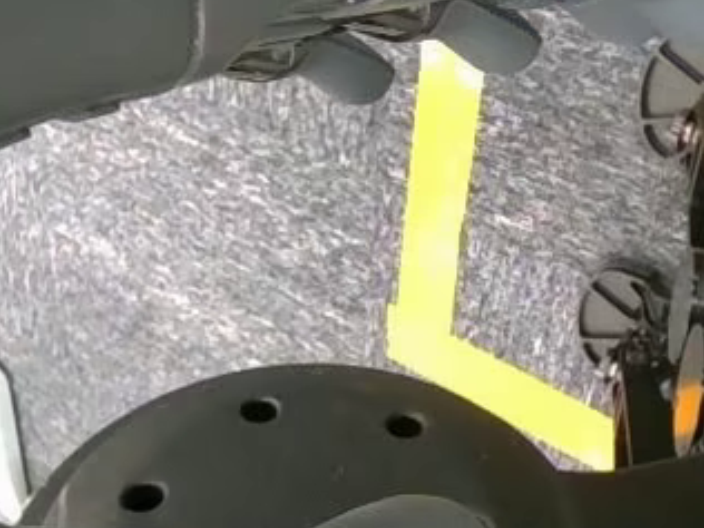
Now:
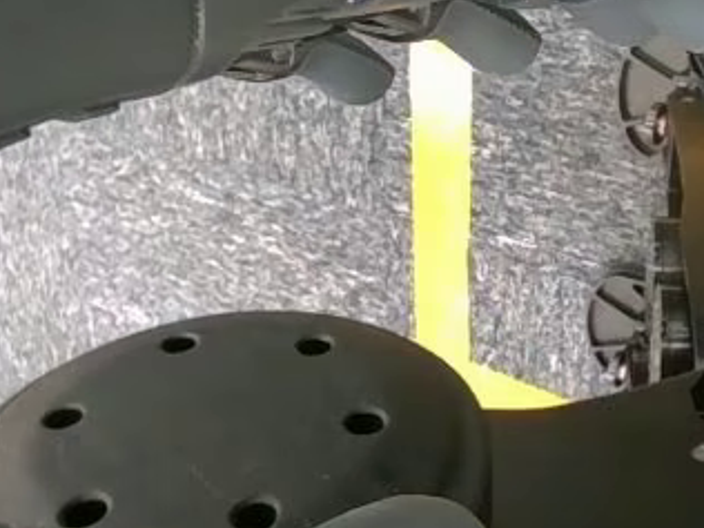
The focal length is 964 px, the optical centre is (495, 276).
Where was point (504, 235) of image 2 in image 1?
[502, 214]
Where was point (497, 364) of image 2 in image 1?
[479, 341]
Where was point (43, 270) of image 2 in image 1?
[6, 190]
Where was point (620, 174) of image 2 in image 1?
[630, 169]
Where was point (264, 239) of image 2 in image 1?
[246, 187]
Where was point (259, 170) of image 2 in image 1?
[249, 117]
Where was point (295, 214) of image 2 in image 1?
[282, 167]
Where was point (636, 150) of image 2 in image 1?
[651, 148]
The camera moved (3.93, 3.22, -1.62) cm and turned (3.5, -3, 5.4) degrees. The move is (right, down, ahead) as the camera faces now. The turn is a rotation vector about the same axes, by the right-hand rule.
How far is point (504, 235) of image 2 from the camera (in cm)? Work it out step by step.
Same point in image 1: (502, 214)
Lens distortion: small
Without the rotation = (502, 214) rotated by (-3.5, 3, -5.4) degrees = (549, 270)
Shift in x = 549 - 504 = 45 px
Pixels from centre = 549 - 495 = 54 px
Depth = (focal length × move right - pixels from centre × move ahead) / shift = (964 × 3.93 - 54 × (-1.62)) / 45 = (3788.52 - (-87.48)) / 45 = 3876 / 45 = 86.1 cm
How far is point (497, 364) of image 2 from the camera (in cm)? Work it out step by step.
Same point in image 1: (479, 341)
Lens distortion: small
Without the rotation = (479, 341) rotated by (-3.5, 3, -5.4) degrees = (539, 399)
Shift in x = 539 - 497 = 42 px
Pixels from centre = 539 - 495 = 44 px
Depth = (focal length × move right - pixels from centre × move ahead) / shift = (964 × 3.93 - 44 × (-1.62)) / 42 = (3788.52 - (-71.28)) / 42 = 3859.8 / 42 = 91.9 cm
